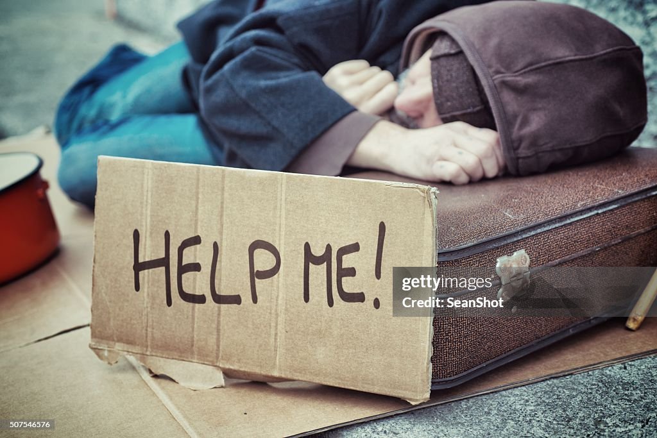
Between the suitcase latch and the blue jeans, the one more in the foreground is the suitcase latch.
Looking through the camera, pixel [150, 370] is about 97.4 centimeters away.
In this image, the depth of pixel [549, 92] is roughly 100.0 centimeters.
